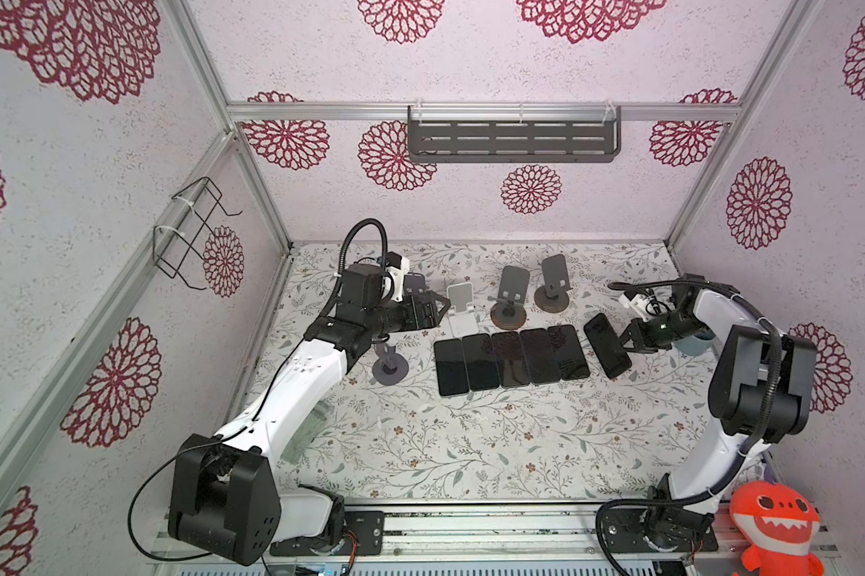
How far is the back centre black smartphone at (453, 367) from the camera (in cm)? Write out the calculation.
Opposite edges: (453, 337), (453, 397)
True size ≈ 15.1 cm
Size in pixels = 397 - 337 = 60 px
Focal length ≈ 410 px
Distance = focal length * true size / size in pixels = 410 * 15.1 / 60 = 103.2 cm
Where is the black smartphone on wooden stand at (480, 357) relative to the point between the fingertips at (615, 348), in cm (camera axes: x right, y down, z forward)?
-30.6, 3.2, 6.0
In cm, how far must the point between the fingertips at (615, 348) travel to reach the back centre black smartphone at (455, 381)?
37.6
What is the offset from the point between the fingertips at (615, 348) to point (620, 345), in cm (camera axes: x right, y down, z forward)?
0.5, -0.8, -1.2
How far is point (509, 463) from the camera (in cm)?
83.9
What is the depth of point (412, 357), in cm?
99.5
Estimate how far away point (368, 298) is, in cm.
64.8
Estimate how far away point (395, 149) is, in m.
1.047
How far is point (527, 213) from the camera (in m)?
1.221
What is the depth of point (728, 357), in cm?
53.8
